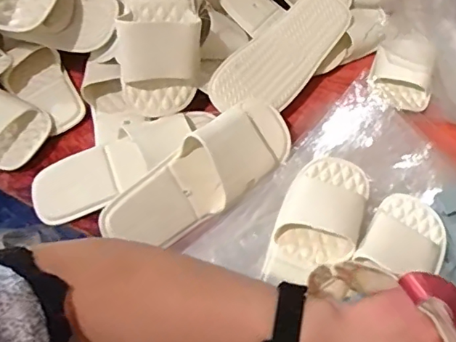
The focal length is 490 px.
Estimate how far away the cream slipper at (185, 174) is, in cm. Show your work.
Edge pixels: (117, 238), (272, 107)
True span across the line of sight: about 26.8 cm
Span in pixels = sqrt((272 - 117)^2 + (238 - 107)^2) = 203 px
Distance from the camera = focal length * true span / span in pixels = 490 * 26.8 / 203 = 64.7 cm
